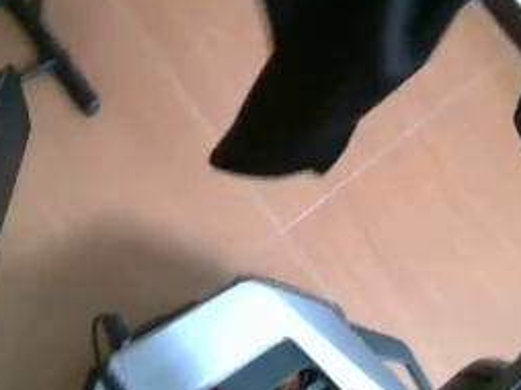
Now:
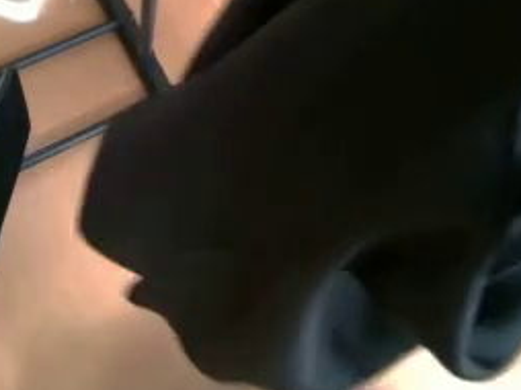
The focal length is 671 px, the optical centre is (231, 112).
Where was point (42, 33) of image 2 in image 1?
out of view
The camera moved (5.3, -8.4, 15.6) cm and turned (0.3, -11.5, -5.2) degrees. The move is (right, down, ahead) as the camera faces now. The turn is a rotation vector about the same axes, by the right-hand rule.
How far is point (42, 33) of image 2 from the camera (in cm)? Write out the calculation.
In image 1: out of view, so can't triangulate
Depth by eye ~ 118.2 cm
